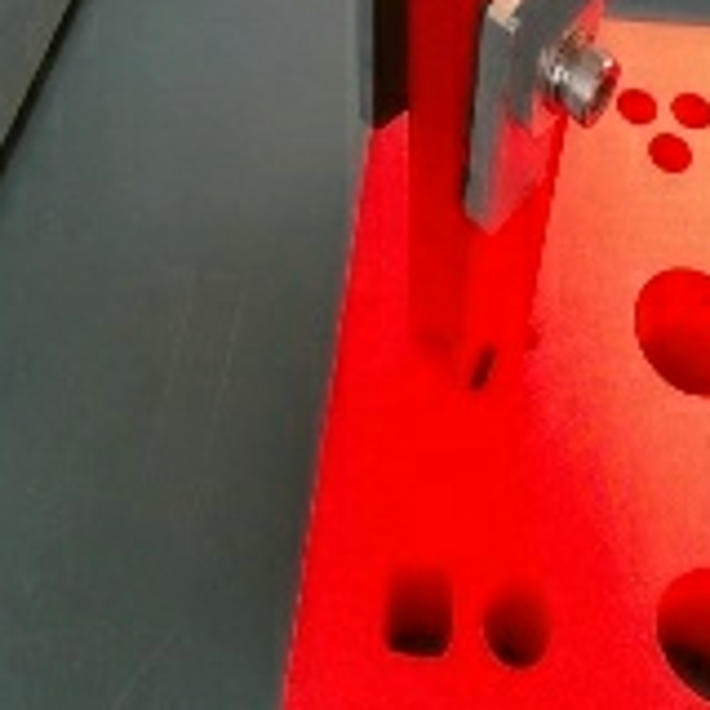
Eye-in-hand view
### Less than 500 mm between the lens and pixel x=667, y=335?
Yes.

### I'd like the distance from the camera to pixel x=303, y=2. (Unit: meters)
About 0.360 m.

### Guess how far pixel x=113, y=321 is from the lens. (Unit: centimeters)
About 28.5 cm.

